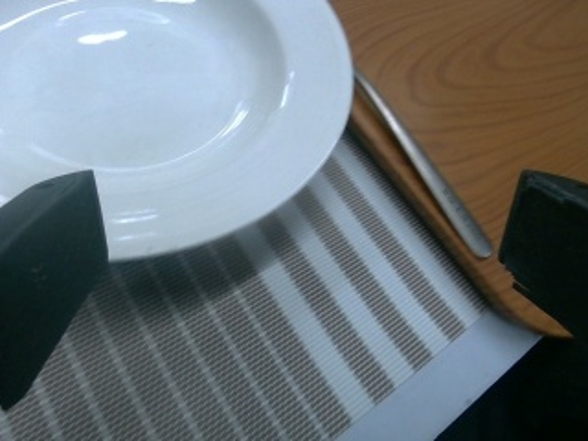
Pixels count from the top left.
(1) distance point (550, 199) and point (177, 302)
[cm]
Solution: The distance from point (550, 199) to point (177, 302) is 12.9 cm.
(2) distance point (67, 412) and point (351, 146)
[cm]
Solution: The distance from point (67, 412) to point (351, 146) is 17.1 cm.
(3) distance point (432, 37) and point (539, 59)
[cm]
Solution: The distance from point (432, 37) to point (539, 59) is 7.9 cm.
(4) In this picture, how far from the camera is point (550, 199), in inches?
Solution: The range from the camera to point (550, 199) is 3.0 in.
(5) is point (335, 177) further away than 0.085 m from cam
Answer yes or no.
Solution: Yes
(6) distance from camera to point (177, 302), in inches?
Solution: Relative to the camera, point (177, 302) sits at a depth of 6.1 in.
